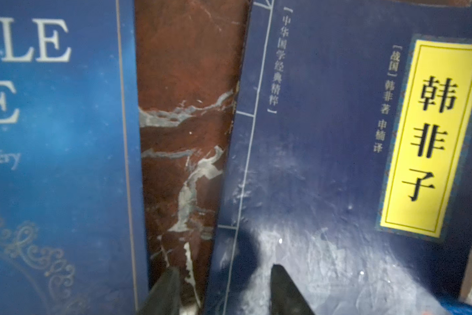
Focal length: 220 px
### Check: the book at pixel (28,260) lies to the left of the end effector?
Yes.

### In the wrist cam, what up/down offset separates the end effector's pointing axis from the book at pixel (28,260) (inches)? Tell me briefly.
0.9 in up relative to the gripper axis.

